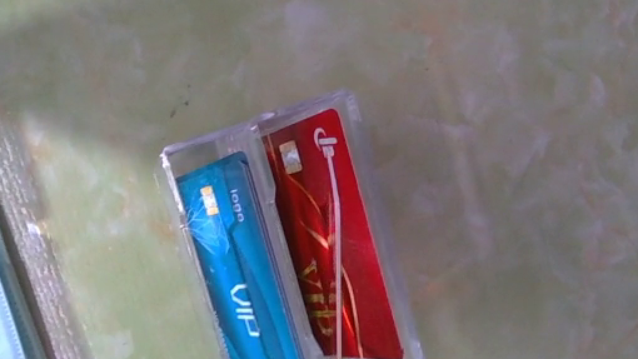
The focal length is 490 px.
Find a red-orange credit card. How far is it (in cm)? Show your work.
Position in the image: (304, 197)
Opposite edges: (297, 120), (361, 358)
Span in pixels = sqrt((361 - 297)^2 + (358 - 120)^2) = 246 px
True span ≈ 8.5 cm
Distance = focal length * true span / span in pixels = 490 * 8.5 / 246 = 16.9 cm
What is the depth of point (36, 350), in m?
0.21
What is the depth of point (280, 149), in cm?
17.2
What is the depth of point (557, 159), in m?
0.22
